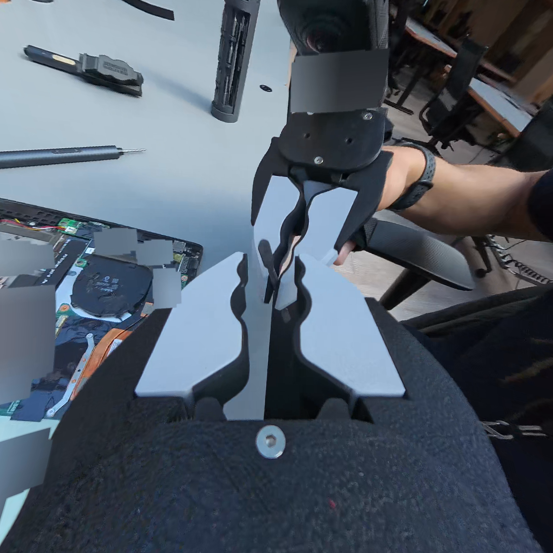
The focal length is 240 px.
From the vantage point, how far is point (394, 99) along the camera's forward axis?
382.1cm

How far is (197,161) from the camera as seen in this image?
395 mm

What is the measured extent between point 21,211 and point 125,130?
0.21 metres

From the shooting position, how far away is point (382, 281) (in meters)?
1.54

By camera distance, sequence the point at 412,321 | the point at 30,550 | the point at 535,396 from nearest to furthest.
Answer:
the point at 30,550
the point at 535,396
the point at 412,321

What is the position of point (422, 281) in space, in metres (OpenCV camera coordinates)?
(0.279, 0.010, 0.473)

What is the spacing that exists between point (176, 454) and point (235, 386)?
27 millimetres

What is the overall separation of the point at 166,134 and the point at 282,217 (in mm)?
362

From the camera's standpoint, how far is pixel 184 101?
479 millimetres

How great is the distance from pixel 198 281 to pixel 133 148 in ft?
1.23

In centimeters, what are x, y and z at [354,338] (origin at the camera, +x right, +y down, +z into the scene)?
(2.4, 1.9, 7.7)

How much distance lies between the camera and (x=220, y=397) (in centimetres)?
7.0

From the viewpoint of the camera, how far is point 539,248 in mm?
2450

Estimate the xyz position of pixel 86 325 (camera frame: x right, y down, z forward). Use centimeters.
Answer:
(-16.8, 4.3, 21.3)

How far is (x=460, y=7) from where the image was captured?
444.6 cm

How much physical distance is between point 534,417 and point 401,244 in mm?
285

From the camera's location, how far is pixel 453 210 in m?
0.29

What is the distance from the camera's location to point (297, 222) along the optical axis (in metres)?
0.18

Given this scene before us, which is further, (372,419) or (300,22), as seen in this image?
(300,22)

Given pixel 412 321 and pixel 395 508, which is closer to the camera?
pixel 395 508

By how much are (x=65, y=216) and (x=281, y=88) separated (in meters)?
0.66

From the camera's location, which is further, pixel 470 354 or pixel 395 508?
pixel 470 354

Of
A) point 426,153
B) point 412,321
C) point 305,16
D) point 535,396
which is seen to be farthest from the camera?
point 412,321
